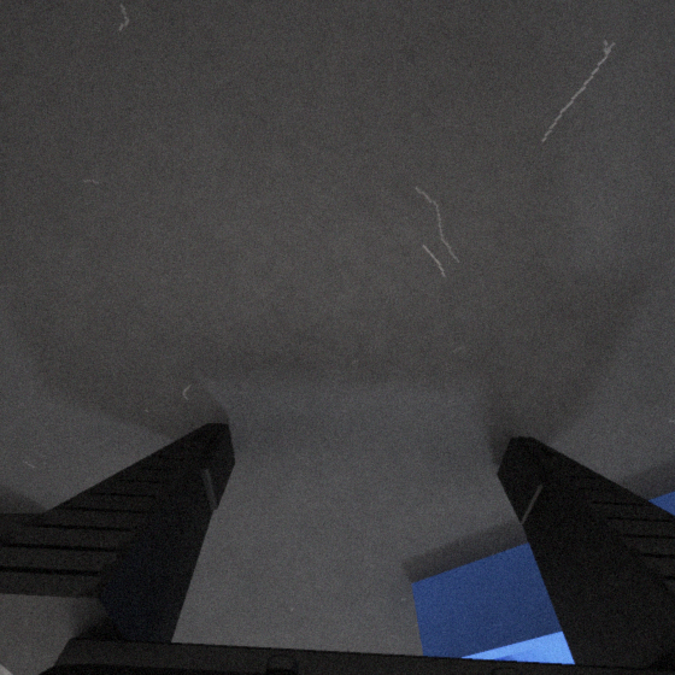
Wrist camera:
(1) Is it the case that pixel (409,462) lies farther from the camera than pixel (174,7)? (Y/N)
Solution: Y
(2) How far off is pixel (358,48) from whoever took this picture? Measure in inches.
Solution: approximately 2.4 inches
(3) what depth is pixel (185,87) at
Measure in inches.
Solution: approximately 2.5 inches
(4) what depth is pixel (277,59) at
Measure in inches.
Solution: approximately 2.4 inches
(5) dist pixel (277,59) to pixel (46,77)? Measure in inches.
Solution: approximately 1.9 inches
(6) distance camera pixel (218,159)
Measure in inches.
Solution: approximately 2.7 inches
